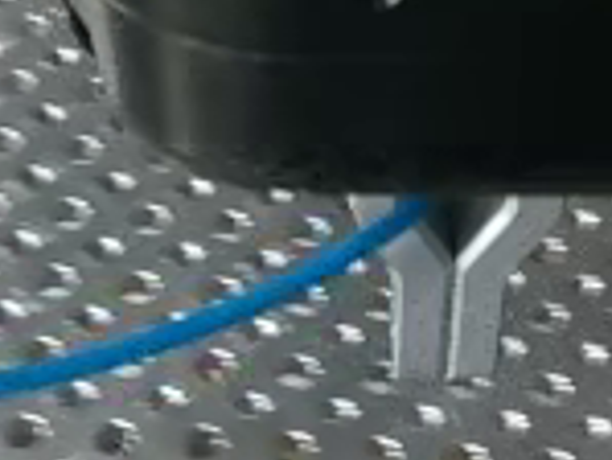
the surface at (581, 43) vs the surface at (59, 429) nearer - The surface at (581, 43).
the surface at (227, 379) vs the surface at (80, 75) nearer - The surface at (227, 379).
the surface at (47, 170) vs the surface at (445, 88) nearer - The surface at (445, 88).
measured distance the surface at (572, 367) to the surface at (227, 379) - 8cm.
